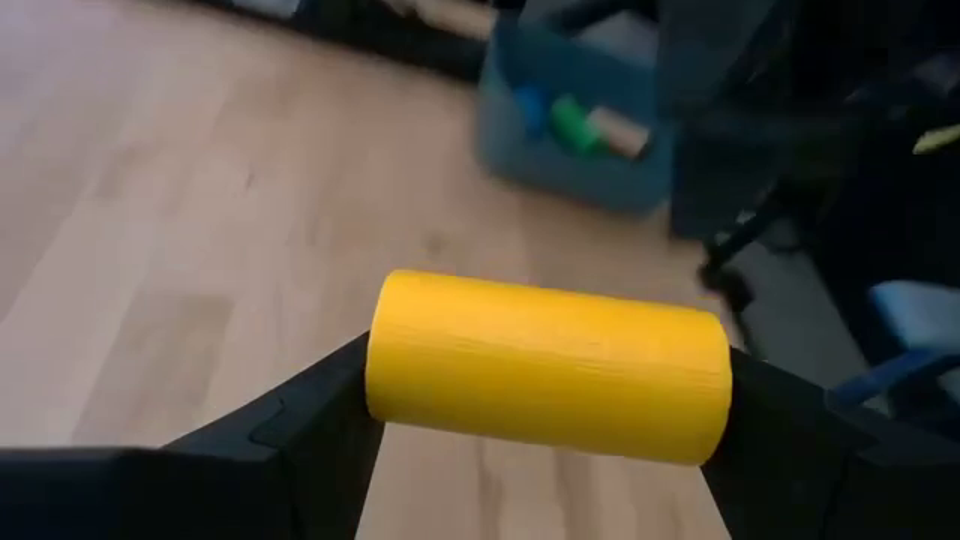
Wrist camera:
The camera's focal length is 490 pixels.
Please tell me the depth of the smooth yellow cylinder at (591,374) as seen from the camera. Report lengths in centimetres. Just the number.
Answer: 7.7
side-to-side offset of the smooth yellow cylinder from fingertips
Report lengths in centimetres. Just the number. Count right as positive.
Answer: 0.7
